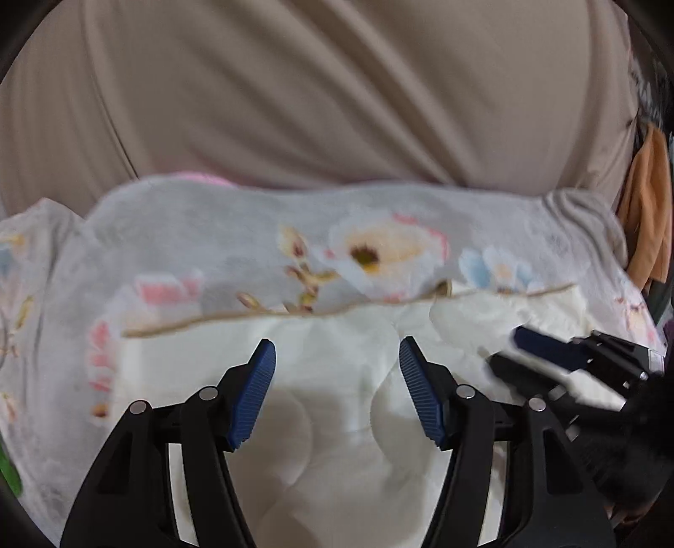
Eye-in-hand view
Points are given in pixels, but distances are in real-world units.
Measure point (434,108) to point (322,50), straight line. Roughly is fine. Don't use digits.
twenty centimetres

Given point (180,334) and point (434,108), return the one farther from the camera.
point (434,108)

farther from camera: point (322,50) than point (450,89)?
no

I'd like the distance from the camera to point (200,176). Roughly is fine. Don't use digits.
thirty-eight centimetres

